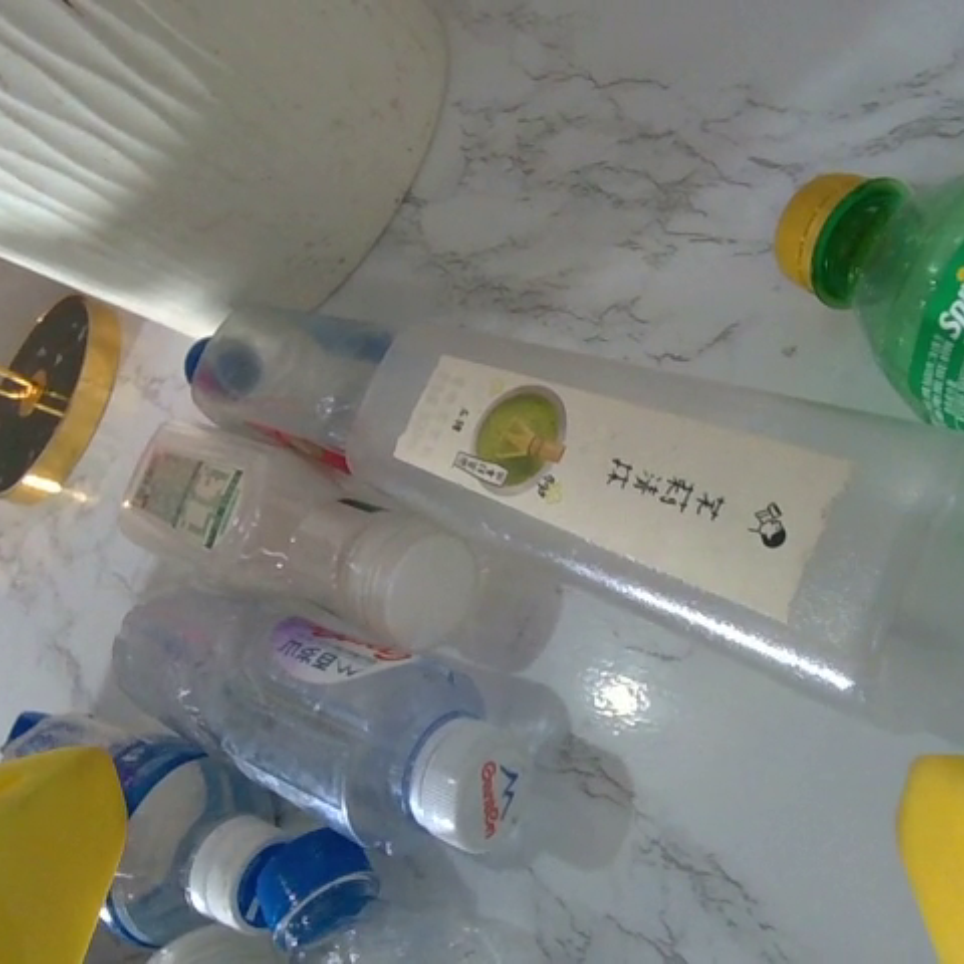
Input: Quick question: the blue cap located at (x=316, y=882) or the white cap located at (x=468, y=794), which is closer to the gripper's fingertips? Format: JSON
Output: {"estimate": "white cap"}
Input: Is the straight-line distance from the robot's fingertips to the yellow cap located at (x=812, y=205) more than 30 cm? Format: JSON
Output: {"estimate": false}
